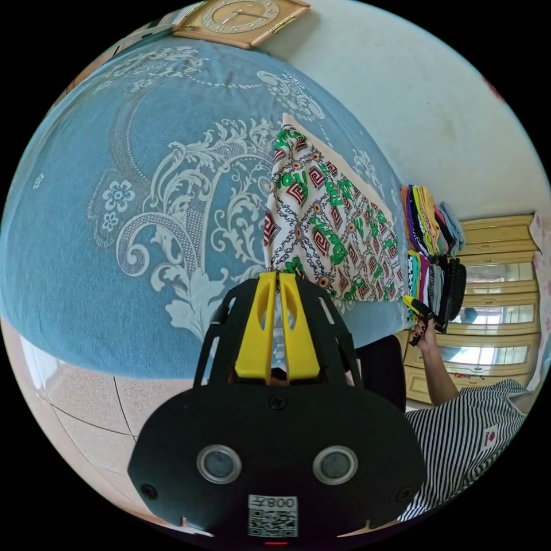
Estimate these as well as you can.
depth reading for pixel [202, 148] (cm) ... 20.2
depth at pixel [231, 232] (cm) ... 23.5
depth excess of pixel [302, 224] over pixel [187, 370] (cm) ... 12.0
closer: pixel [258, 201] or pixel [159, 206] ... pixel [159, 206]
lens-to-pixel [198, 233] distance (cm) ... 20.6
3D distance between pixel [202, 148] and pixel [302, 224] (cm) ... 23.3
